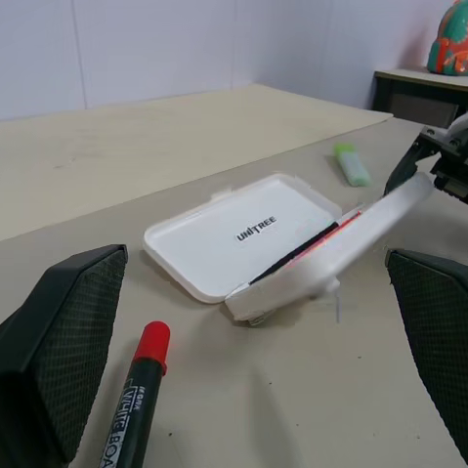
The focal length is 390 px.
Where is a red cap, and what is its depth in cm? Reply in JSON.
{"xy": [152, 346], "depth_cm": 21.1}
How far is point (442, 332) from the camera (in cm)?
7.7
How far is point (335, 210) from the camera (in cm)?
38.3
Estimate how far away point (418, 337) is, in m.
0.087
